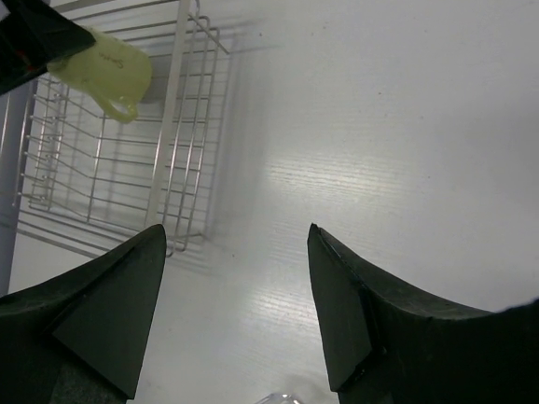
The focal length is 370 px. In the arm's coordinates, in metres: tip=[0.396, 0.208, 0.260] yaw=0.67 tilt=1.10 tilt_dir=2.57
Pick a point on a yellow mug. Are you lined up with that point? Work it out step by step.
Yellow mug: pixel (111, 70)
Spot straight below the gripper: (379, 235)
Gap right in the image ≈ -0.283 m
Gap up in the image ≈ 0.198 m
Image right, in the arm's axes = (cos(yaw), sin(yaw)) = (cos(0.67), sin(0.67)) = (0.784, 0.621)
Image up, in the arm's axes = (-sin(yaw), cos(yaw)) = (-0.621, 0.784)
Move = gap right × image right + gap up × image up = -0.283 × (0.784, 0.621) + 0.198 × (-0.621, 0.784) = (-0.345, -0.021) m
New position = tip + move = (0.396, 0.208) + (-0.345, -0.021) = (0.051, 0.187) m
Length of the move = √((-0.345)² + (-0.021)²) = 0.346 m
Lined up (within 0.02 m)? 0.346 ≥ 0.02, so no
